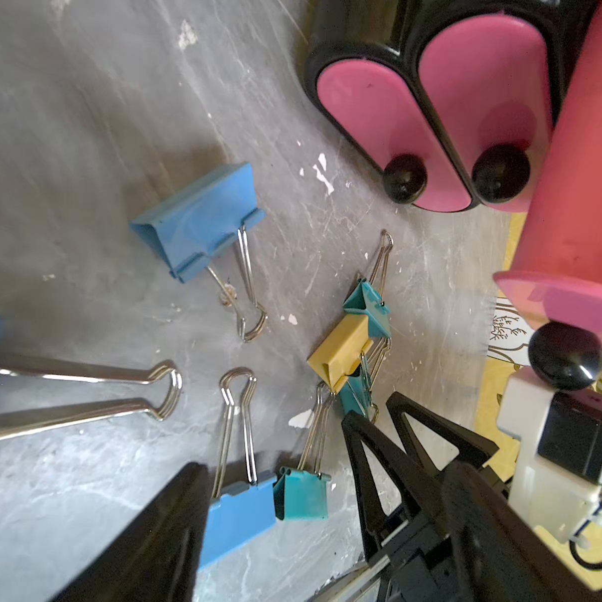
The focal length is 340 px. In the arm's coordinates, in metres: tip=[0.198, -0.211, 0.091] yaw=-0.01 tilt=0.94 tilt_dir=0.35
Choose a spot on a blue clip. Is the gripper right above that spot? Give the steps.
Blue clip: at (241, 519)
Where the gripper would land: (166, 392)
Error right in the image ≈ 0.024 m
Error up in the image ≈ -0.068 m
Image right, in the arm's axes = (cos(yaw), sin(yaw)) = (cos(-0.01), sin(-0.01)) = (1.000, -0.010)
Image up, in the arm's axes = (-sin(yaw), cos(yaw)) = (0.010, 1.000)
Move = error right × image right + error up × image up = 0.024 × (1.000, -0.010) + (-0.068) × (0.010, 1.000) = (0.023, -0.068) m
New position = tip + move = (0.198, -0.211) + (0.023, -0.068) = (0.221, -0.279) m
Distance to move = √(0.023² + (-0.068)²) = 0.072 m
Lined up (within 0.02 m)? 0.072 ≥ 0.02, so no
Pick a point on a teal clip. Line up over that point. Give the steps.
Teal clip: at (297, 490)
Where the gripper would land: (166, 392)
Error right in the image ≈ 0.069 m
Error up in the image ≈ -0.083 m
Image right, in the arm's axes = (cos(yaw), sin(yaw)) = (cos(-0.01), sin(-0.01)) = (1.000, -0.010)
Image up, in the arm's axes = (-sin(yaw), cos(yaw)) = (0.010, 1.000)
Move = error right × image right + error up × image up = 0.069 × (1.000, -0.010) + (-0.083) × (0.010, 1.000) = (0.068, -0.084) m
New position = tip + move = (0.198, -0.211) + (0.068, -0.084) = (0.266, -0.295) m
Distance to move = √(0.068² + (-0.084)²) = 0.108 m
Lined up to begin with (within 0.02 m)? 0.108 ≥ 0.02, so no
